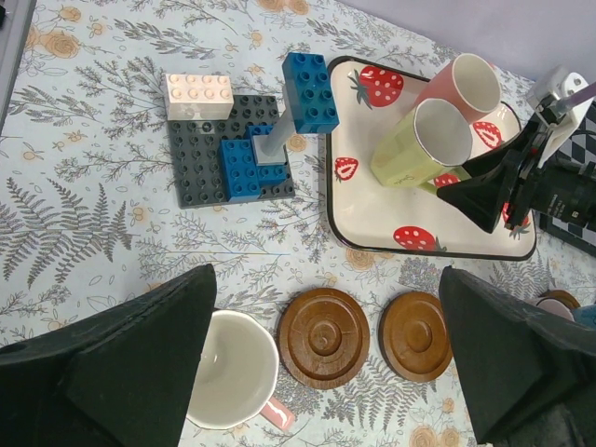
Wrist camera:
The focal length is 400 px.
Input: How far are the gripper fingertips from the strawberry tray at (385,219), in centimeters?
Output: 37.9 centimeters.
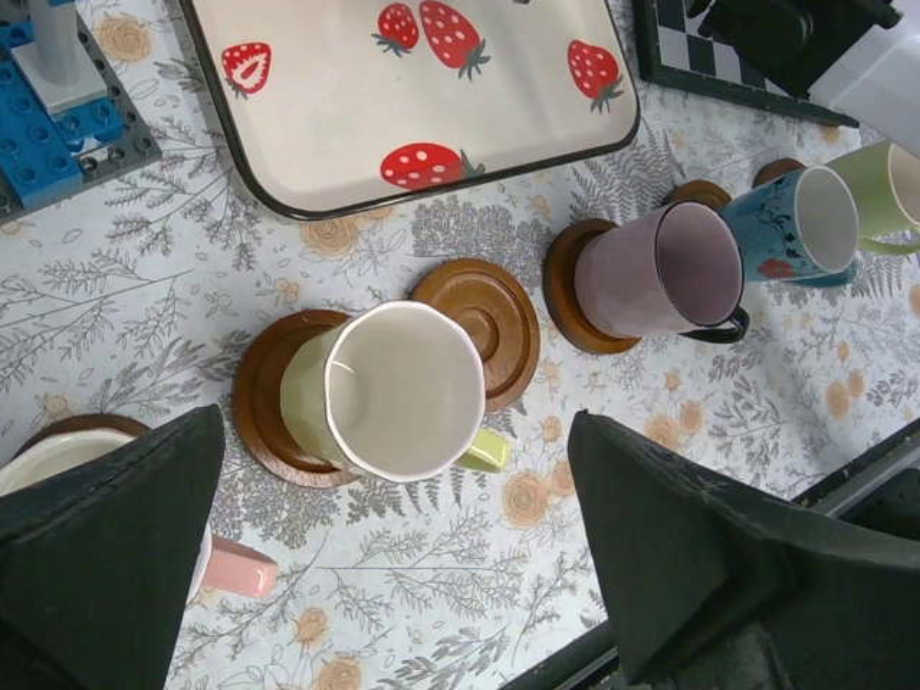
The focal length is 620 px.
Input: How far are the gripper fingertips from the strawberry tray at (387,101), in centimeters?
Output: 34.2 centimeters.
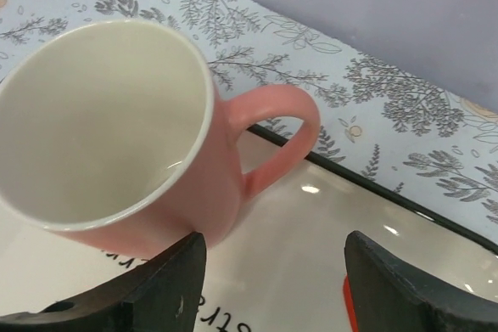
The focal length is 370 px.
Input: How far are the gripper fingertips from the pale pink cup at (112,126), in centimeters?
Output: 8.8 centimeters.
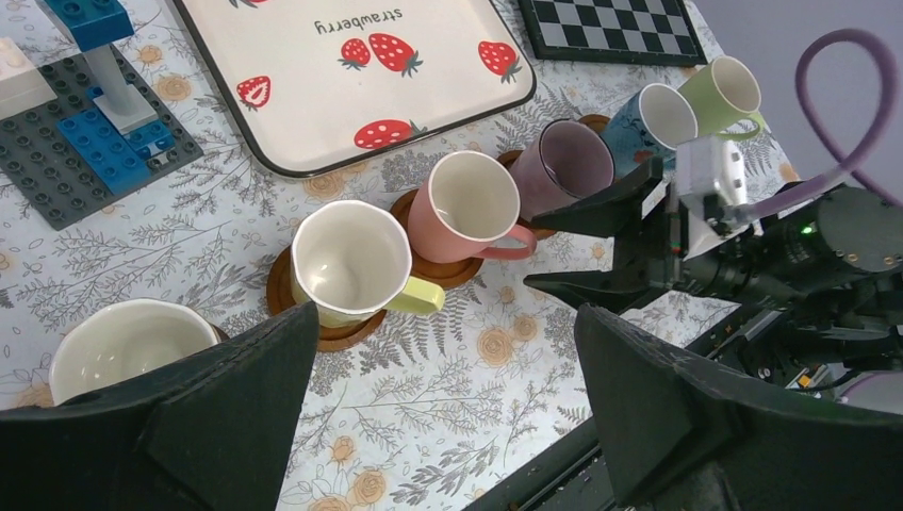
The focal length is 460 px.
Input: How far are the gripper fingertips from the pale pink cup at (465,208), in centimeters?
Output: 30.9 centimeters.
